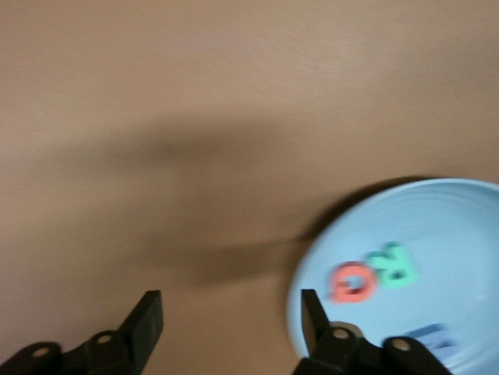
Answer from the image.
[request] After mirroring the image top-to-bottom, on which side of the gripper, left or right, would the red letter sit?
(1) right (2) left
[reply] 1
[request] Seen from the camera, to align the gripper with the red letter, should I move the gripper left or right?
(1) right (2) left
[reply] 1
